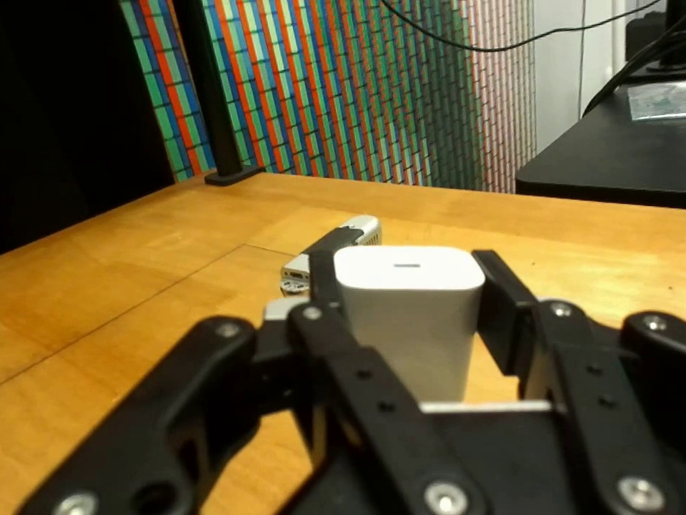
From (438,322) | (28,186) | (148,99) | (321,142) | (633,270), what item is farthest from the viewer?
(321,142)

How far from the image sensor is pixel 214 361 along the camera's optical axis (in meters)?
0.103

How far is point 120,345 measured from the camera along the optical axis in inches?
11.50

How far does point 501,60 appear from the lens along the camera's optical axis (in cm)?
148.8

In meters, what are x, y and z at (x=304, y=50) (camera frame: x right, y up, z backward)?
(-0.067, 0.355, -0.900)

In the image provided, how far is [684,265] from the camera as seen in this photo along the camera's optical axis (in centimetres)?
27.6

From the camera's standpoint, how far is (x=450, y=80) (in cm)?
128.4

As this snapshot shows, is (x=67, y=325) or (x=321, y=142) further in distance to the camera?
(x=321, y=142)

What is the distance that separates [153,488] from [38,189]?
1.649ft

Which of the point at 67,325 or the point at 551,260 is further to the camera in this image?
the point at 67,325

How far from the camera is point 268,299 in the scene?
1.030ft

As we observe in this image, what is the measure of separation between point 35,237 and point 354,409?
20.13 inches

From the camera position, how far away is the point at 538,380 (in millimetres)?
121

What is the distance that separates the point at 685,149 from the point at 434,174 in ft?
2.925

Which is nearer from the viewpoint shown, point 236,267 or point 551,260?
point 551,260

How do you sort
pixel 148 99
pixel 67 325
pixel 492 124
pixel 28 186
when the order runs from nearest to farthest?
pixel 67 325, pixel 28 186, pixel 148 99, pixel 492 124

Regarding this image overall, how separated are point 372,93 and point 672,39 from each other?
579 millimetres

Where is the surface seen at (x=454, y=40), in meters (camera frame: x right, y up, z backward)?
(0.269, 0.524, -1.278)

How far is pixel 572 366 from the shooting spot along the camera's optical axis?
0.098m

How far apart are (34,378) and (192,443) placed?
0.232 metres

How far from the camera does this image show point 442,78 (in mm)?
1260

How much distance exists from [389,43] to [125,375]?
97.8 cm

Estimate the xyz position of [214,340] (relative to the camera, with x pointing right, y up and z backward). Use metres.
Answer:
(-0.027, -0.018, -0.109)
